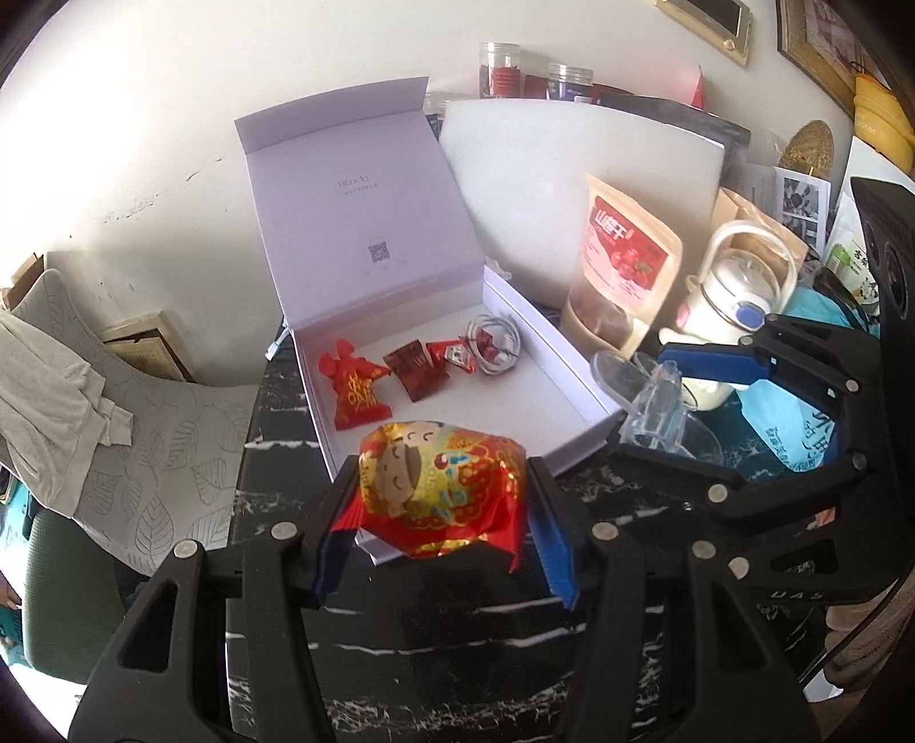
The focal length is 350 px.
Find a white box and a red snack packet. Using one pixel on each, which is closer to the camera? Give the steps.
White box: at (347, 171), depth ~ 33.4 cm
Red snack packet: at (350, 372), depth ~ 30.3 cm
Comparison: 30.3 < 33.4
Closer to the camera: red snack packet
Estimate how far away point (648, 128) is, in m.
0.25
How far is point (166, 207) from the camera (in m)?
0.46
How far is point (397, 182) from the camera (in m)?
0.35
